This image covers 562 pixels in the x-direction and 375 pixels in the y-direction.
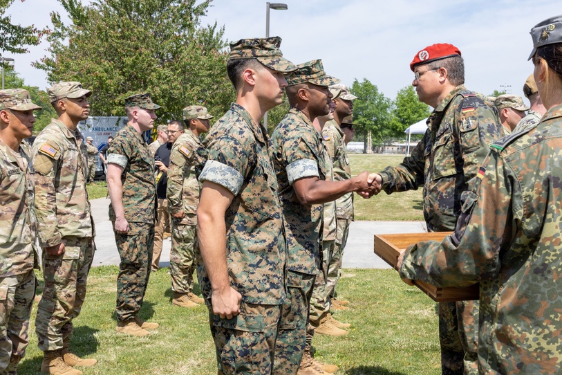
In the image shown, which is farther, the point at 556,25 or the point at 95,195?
the point at 95,195

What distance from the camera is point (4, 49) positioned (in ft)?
40.4

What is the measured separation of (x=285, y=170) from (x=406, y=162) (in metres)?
1.23

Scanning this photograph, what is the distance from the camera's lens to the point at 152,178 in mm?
6922

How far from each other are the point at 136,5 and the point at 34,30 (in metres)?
11.1

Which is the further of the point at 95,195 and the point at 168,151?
the point at 95,195

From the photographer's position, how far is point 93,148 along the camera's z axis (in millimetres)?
11572

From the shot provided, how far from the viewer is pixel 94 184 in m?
25.1

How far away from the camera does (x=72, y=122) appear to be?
5655 mm

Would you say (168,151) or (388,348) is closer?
(388,348)

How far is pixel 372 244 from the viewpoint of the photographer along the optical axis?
12.0 m

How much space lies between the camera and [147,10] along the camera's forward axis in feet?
75.4

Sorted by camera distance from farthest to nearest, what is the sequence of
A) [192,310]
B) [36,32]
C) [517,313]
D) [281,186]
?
[36,32] → [192,310] → [281,186] → [517,313]

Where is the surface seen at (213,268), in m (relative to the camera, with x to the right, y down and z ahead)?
(-0.36, 0.43, 2.90)

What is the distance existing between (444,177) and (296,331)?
4.96ft

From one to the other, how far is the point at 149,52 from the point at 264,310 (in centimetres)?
2056

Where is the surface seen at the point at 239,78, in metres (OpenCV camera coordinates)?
(-0.25, -0.66, 3.37)

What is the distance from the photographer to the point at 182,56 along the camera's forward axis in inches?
896

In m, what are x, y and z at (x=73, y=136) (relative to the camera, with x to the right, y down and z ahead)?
(-2.05, -0.50, 5.52)

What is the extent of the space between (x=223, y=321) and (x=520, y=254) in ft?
5.49

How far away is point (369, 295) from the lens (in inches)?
324

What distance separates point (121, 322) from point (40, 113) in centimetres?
7163

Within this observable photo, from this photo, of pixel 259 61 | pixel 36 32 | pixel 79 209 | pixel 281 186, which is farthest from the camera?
pixel 36 32
